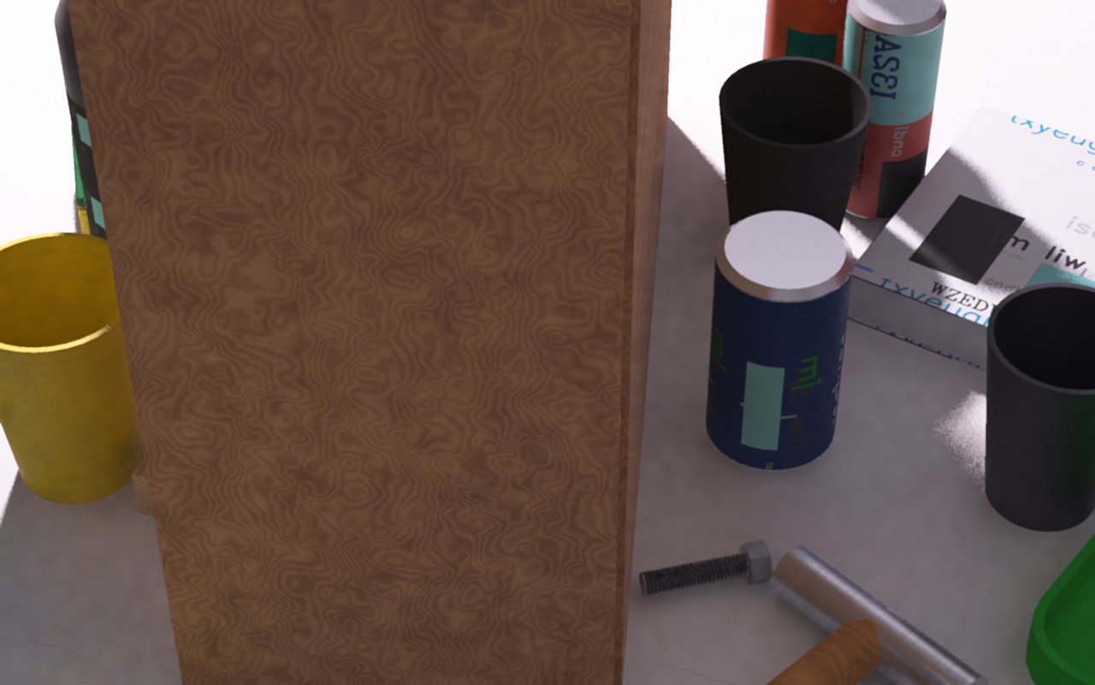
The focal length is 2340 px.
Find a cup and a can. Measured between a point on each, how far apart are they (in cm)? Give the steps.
Cup: at (70, 384), depth ≈ 109.7 cm
Can: at (898, 93), depth ≈ 126.1 cm
Difference across the image ≈ 44.2 cm
Depth difference = 126.1 − 109.7 = 16.4 cm
Total distance = √(difference across the image² + depth difference²) = √(44.2² + 16.4²) = 47.1 cm
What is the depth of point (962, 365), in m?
1.237
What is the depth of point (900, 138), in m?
1.282
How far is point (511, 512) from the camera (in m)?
0.974
